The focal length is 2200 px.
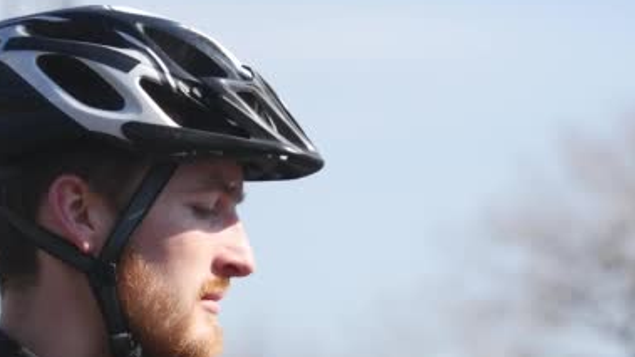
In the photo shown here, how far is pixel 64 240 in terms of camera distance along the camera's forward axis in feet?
16.3

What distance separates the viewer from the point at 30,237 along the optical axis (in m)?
4.97

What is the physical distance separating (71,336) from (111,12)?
2.60 ft

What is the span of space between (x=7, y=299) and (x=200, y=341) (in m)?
0.46

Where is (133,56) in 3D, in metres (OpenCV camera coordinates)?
(-0.43, -0.28, 5.09)

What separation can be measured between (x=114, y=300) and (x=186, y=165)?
0.35 m

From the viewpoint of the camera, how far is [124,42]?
5.13m

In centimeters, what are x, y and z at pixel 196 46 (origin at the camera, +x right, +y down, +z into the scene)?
(-29, -31, 519)

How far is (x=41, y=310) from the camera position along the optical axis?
4972 millimetres

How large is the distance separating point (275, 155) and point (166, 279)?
1.30ft

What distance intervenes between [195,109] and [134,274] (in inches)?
16.2

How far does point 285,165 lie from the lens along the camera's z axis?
521 cm

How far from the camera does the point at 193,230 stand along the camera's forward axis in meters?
4.98

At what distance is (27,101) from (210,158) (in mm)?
439

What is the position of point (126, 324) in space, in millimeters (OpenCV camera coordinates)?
(-430, 328, 4947)

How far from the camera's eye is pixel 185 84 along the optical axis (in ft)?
16.7

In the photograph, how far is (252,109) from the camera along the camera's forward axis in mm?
5125

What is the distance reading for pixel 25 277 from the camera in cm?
501
